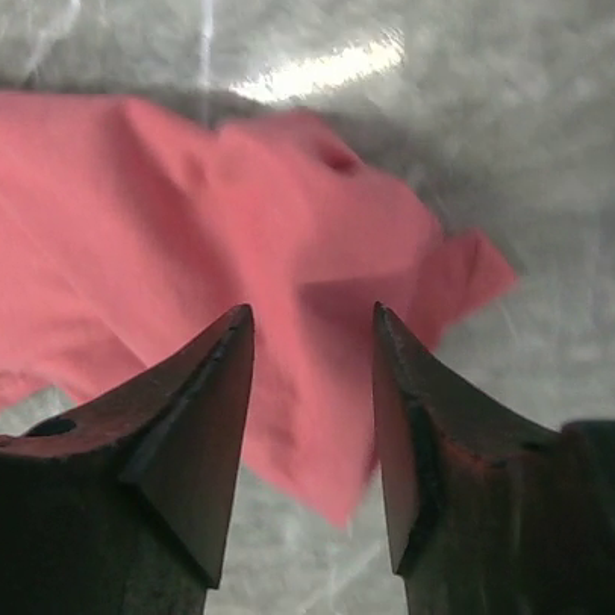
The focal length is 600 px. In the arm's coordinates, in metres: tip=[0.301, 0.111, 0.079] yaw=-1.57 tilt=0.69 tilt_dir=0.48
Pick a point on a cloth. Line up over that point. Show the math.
Cloth: at (32, 243)
Where the gripper would land: (324, 309)
Offset right in the image ≈ -0.128 m
Offset up in the image ≈ 0.000 m
Image right, in the arm's axes = (cos(yaw), sin(yaw)) = (cos(-1.57), sin(-1.57)) = (0.001, -1.000)
Image up, in the arm's axes = (-sin(yaw), cos(yaw)) = (1.000, 0.001)
Move = offset right · image right + offset up · image up = -0.128 · (0.001, -1.000) + 0.000 · (1.000, 0.001) = (0.000, 0.128) m
Goal = tip + move = (0.301, 0.111) + (0.000, 0.128) = (0.301, 0.239) m
Length of the move = √(0.000² + 0.128²) = 0.128 m
Lined up to begin with (within 0.02 m)? 0.128 ≥ 0.02, so no
